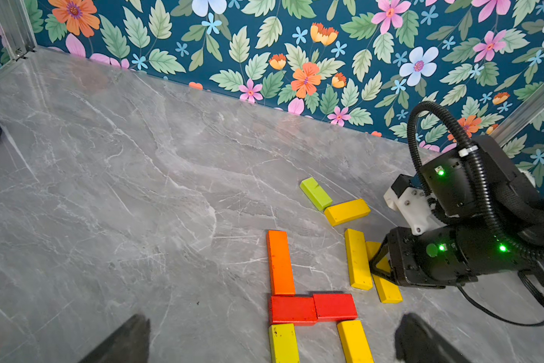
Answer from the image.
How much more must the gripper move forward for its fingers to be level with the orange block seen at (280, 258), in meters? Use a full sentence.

Looking down the gripper's axis, the fingertips are behind the orange block seen at (280, 258) by 0.215 m.

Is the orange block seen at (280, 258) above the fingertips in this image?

Yes.

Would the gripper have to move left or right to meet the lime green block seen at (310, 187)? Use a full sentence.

To line up with the lime green block seen at (310, 187), the gripper must shift right.

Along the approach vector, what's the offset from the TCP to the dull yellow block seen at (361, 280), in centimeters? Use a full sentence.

The fingertips would come level with the dull yellow block seen at (361, 280) after a forward move of 21.7 cm.

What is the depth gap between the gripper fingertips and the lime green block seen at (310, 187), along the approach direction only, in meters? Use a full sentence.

The forward offset of the lime green block seen at (310, 187) from the gripper's fingertips along the gripper's pointing direction is 0.354 m.

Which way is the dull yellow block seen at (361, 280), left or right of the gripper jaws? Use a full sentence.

The side of the gripper that the dull yellow block seen at (361, 280) is on is the right.

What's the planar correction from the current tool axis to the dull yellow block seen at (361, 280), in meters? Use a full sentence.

The alignment correction needed for the dull yellow block seen at (361, 280) in the gripper frame is 0.124 m to the right and 0.210 m down.

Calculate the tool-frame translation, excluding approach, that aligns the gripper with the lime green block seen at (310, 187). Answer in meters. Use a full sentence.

To center the lime green block seen at (310, 187) on the tool axis, the gripper moves 0.057 m to the right and 0.137 m down.

